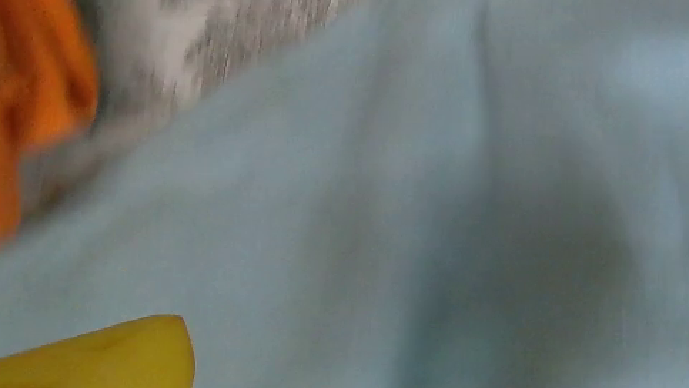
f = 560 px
Q1. Should a planner that only sees the left half of the picture be able to grasp the orange cloth at pixel x=32, y=76?
A1. yes

Q2. Using clock directions with 12 straight ahead, is the orange cloth at pixel x=32, y=76 nearer 3 o'clock or 9 o'clock for someone in front of the camera facing it?
A2. 3 o'clock

